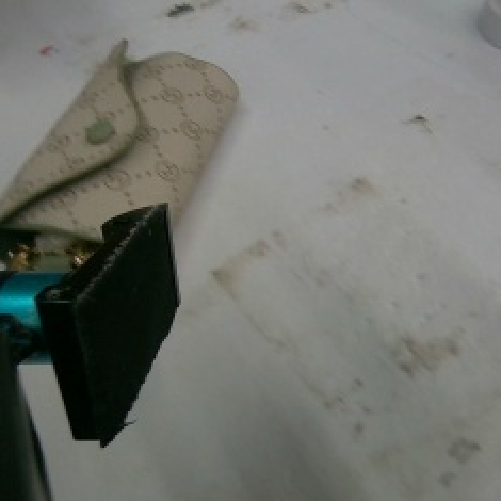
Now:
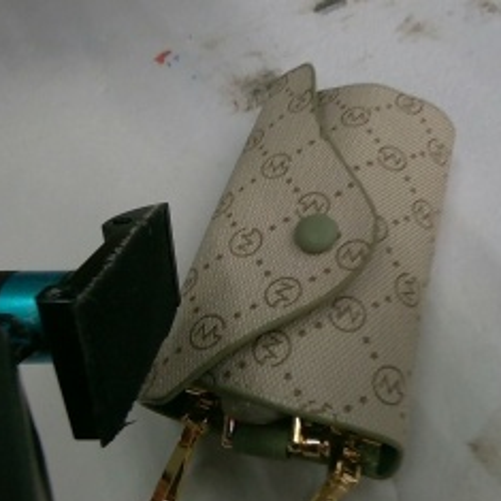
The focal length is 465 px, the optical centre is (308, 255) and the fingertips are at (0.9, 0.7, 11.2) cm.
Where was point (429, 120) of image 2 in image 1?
[209, 74]
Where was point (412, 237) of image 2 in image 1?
[178, 143]
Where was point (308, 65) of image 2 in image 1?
[124, 40]
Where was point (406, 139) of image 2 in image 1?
[186, 84]
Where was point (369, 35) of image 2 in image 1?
[206, 30]
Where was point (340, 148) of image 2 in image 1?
[134, 88]
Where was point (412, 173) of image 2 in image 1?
[187, 105]
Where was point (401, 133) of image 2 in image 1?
[183, 80]
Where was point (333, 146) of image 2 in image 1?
[130, 88]
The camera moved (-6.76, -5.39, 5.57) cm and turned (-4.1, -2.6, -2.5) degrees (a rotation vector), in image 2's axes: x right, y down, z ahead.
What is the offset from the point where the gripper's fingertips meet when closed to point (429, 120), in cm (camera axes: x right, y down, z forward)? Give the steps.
In image 1: (209, 74)
Lens distortion: small
With the camera's turn undone = (209, 74) rotated by (4.1, 2.6, 2.5) degrees = (237, 32)
Shift in x = 237 - 429 = -192 px
Pixels from centre = 237 - 308 = -71 px
Depth = (focal length * move right - pixels from centre * move ahead) / shift = (465 * (-6.76) - (-71) * 5.57) / (-192) = (-3143.4 - (-395.47)) / (-192) = -2747.93 / (-192) = 14.3 cm
Right of the camera = (x - centre x) * depth / focal length = (429 - 308) * 14.3 / 465 = 3.7 cm
Down from the camera = (y - centre y) * depth / focal length = (120 - 255) * 14.3 / 465 = -4.2 cm
Offset = (right, down, depth) - fingertips = (3.7, -4.2, 14.3) - (0.9, 0.7, 11.2) = (2.8, -4.9, 3.1) cm
Between the fingers? no
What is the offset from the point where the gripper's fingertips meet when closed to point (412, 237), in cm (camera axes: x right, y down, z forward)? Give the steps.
In image 1: (178, 143)
Lens distortion: small
With the camera's turn undone = (178, 143) rotated by (4.1, 2.6, 2.5) degrees = (204, 103)
Shift in x = 204 - 412 = -208 px
Pixels from centre = 204 - 308 = -104 px
Depth = (focal length * move right - pixels from centre * move ahead) / shift = (465 * (-6.76) - (-104) * 5.57) / (-208) = (-3143.4 - (-579.28)) / (-208) = -2564.12 / (-208) = 12.3 cm
Right of the camera = (x - centre x) * depth / focal length = (412 - 308) * 12.3 / 465 = 2.8 cm
Down from the camera = (y - centre y) * depth / focal length = (237 - 255) * 12.3 / 465 = -0.5 cm
Offset = (right, down, depth) - fingertips = (2.8, -0.5, 12.3) - (0.9, 0.7, 11.2) = (1.9, -1.2, 1.1) cm
Between the fingers? maybe
